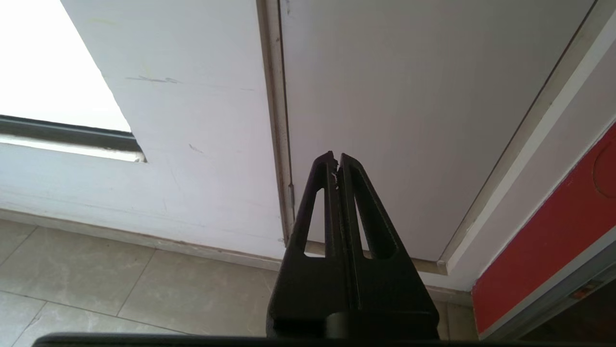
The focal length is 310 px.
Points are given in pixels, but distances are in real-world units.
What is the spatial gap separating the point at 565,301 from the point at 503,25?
598 mm

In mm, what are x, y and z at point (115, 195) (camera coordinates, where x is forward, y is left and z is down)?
(1083, 667, 66)

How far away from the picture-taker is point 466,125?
0.674m

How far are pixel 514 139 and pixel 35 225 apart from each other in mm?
1805

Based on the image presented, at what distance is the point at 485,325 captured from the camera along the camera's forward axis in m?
0.898

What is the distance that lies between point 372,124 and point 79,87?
782 mm

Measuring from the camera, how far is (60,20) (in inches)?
27.56

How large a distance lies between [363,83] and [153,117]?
52.2cm

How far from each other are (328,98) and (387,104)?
129mm

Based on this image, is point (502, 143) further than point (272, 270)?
No

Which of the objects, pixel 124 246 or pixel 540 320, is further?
pixel 124 246

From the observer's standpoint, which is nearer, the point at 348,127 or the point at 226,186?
the point at 348,127

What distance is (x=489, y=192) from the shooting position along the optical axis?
2.569 ft

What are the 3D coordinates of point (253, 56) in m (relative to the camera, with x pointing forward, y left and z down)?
(0.623, 0.107, -0.240)

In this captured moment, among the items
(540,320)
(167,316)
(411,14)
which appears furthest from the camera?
(167,316)

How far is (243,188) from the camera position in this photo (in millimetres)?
924

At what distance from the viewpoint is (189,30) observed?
60.8 cm

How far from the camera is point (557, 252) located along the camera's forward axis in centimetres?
65.1

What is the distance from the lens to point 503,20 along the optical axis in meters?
0.523

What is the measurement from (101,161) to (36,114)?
247 mm

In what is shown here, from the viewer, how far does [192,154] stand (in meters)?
0.859

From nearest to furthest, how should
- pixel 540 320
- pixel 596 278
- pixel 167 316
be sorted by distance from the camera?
pixel 596 278, pixel 540 320, pixel 167 316

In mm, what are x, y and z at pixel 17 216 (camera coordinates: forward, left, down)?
(1348, 1257, 173)
